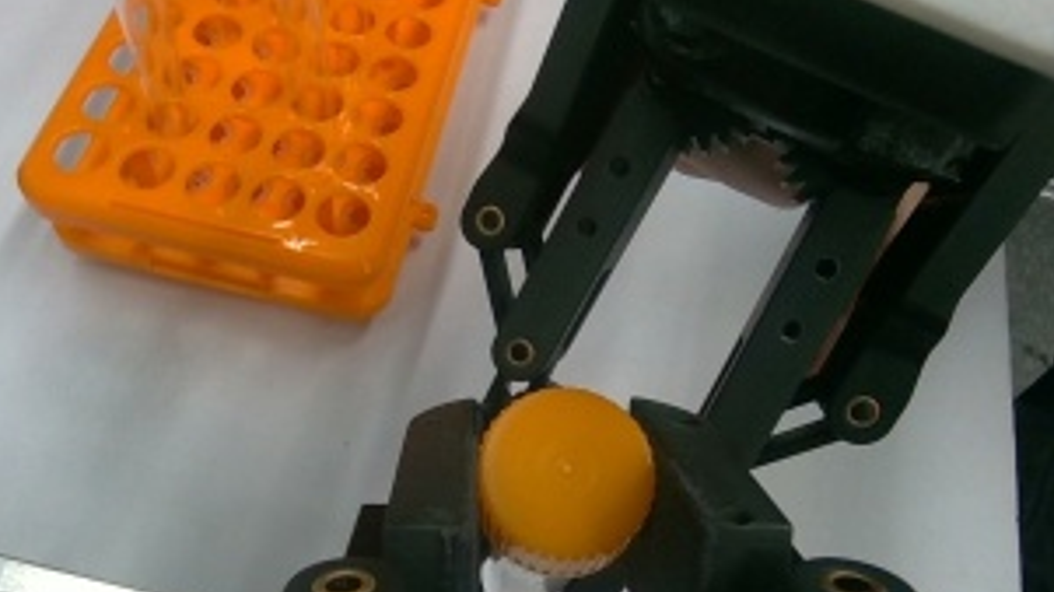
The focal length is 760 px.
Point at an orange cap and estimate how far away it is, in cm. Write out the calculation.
Location: (565, 471)
Edges: (565, 387), (565, 579)
Apparent size = 579 - 387 = 192 px
True size: about 2.1 cm
Depth = focal length * true size / apparent size = 760 * 2.1 / 192 = 8.3 cm
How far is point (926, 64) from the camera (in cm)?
10.0
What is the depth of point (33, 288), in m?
0.282
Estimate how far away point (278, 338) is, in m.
0.286
